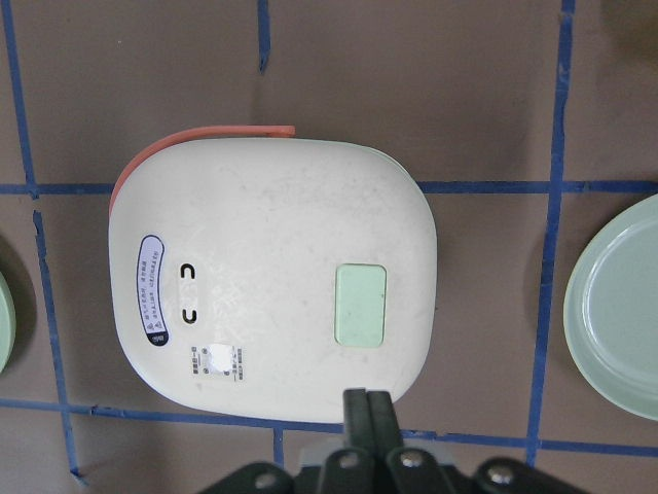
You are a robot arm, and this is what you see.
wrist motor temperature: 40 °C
Quick check: how far is the surface at (88, 156) from the surface at (416, 442) in cm? 41.8 cm
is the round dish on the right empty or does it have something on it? It's empty.
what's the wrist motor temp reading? 40 °C
Let me know whether the button at (360, 305) is farther from the camera than 51 cm. Reply YES or NO. NO
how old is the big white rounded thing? Can't tell from the photo
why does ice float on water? Ice is less dense than liquid water.
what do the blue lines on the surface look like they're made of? Adhesive tape
Tell me how far into the scene the surface at (439, 284) sits, measured from the camera. (Unit: cm) 42.7 cm
How far is it from the button at (360, 305) over to the surface at (439, 284) in cm? 19.7 cm
